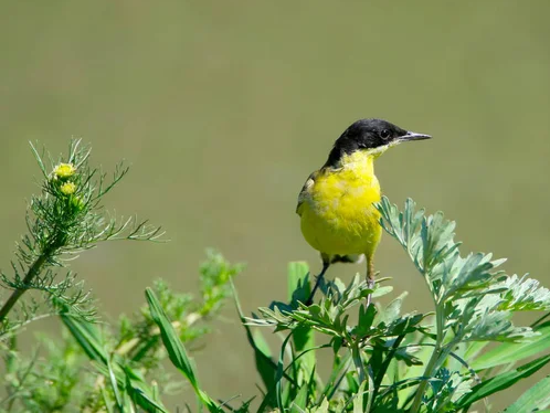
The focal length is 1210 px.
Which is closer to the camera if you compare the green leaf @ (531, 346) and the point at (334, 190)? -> Between the green leaf @ (531, 346) and the point at (334, 190), the one that comes first in depth is the green leaf @ (531, 346).
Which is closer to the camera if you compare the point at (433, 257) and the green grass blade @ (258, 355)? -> Between the point at (433, 257) and the green grass blade @ (258, 355), the one that comes first in depth is the point at (433, 257).
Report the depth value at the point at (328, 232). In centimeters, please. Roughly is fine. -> The depth of the point at (328, 232) is 58 centimeters.
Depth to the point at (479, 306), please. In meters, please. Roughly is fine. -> The z-distance from the camera to the point at (479, 306) is 0.44 meters.
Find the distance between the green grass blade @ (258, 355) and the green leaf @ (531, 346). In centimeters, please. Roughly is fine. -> As the crow flies, the green grass blade @ (258, 355) to the green leaf @ (531, 346) is 12 centimeters.
